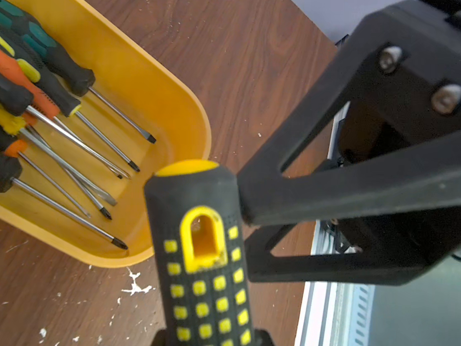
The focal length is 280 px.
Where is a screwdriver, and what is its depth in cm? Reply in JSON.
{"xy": [206, 285], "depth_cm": 6.6}
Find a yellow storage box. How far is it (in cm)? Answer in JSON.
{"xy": [191, 108], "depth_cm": 27.0}
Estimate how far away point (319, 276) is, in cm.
11.8
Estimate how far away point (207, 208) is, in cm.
6.5
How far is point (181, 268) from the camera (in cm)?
6.6
